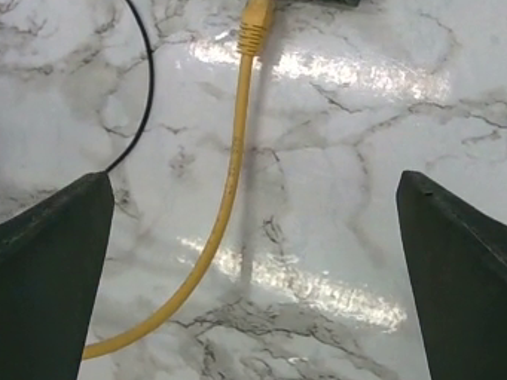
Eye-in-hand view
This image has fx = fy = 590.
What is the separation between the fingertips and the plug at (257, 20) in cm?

14.2 cm

